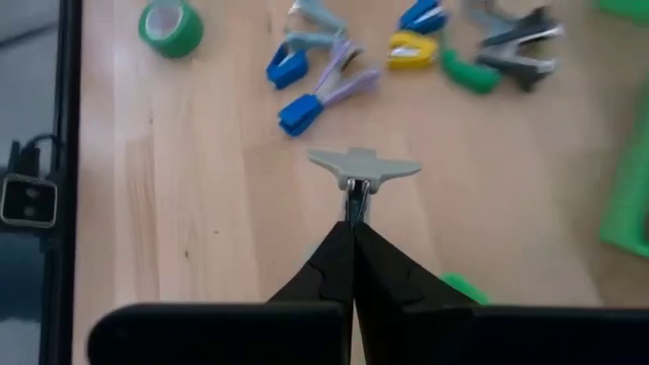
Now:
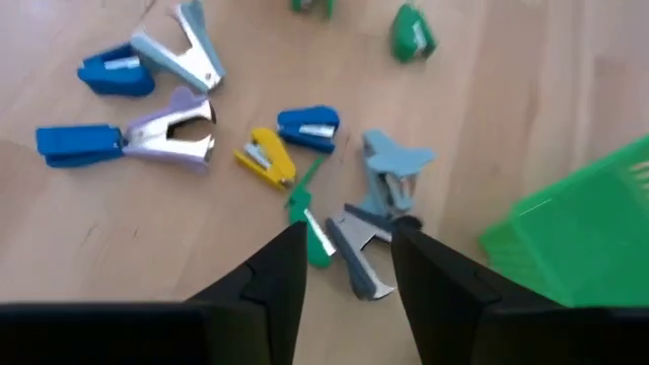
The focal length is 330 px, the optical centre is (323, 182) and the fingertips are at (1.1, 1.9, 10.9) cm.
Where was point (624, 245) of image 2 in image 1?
out of view
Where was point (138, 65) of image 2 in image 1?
[294, 54]
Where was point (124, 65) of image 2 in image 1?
[287, 59]
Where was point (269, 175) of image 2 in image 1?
[422, 57]
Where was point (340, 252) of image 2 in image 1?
[499, 71]
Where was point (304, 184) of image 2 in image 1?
[444, 49]
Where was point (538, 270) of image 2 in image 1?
out of view
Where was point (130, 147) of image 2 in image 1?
[325, 99]
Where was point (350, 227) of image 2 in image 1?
[496, 49]
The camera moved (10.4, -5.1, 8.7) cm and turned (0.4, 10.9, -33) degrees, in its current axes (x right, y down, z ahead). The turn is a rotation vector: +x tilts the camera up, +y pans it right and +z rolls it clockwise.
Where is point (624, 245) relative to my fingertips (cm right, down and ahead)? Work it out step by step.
Same point in image 1: out of view, so can't triangulate
Estimated depth ≈ 22.0 cm
Right of the camera ≈ 20.3 cm
Down from the camera ≈ 4.3 cm
Offset = (right, down, depth) - fingertips = (20.3, 4.3, 22.0) - (1.1, 1.9, 10.9) = (19.2, 2.4, 11.1) cm
Would the fingertips close on that exact spot? no
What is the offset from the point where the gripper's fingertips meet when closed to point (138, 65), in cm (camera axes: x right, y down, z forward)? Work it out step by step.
Same point in image 1: (294, 54)
Lens distortion: small
Without the rotation = (294, 54) rotated by (-0.4, -10.9, 33) degrees = (309, 42)
Shift in x = 309 - 138 = 171 px
Pixels from centre = 309 - 323 = -14 px
Depth = (focal length × move right - pixels from centre × move ahead) / shift = (330 × 10.4 - (-14) × 8.7) / 171 = (3432 - (-121.8)) / 171 = 3553.8 / 171 = 20.8 cm
Right of the camera = (x - centre x) × depth / focal length = (138 - 323) × 20.8 / 330 = -11.7 cm
Down from the camera = (y - centre y) × depth / focal length = (65 - 182) × 20.8 / 330 = -7.4 cm
Offset = (right, down, depth) - fingertips = (-11.7, -7.4, 20.8) - (1.1, 1.9, 10.9) = (-12.8, -9.3, 9.9) cm
Would the fingertips close on that exact spot? no
